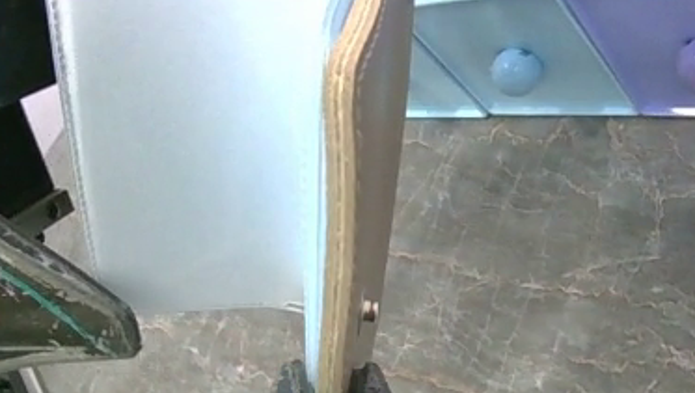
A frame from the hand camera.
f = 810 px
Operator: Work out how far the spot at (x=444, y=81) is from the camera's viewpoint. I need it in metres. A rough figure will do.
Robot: About 0.36m.
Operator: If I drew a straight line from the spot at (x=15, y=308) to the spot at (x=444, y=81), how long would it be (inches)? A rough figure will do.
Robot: About 9in.
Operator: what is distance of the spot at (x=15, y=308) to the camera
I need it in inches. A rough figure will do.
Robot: About 8in.
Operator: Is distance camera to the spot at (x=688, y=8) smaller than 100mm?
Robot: Nope.
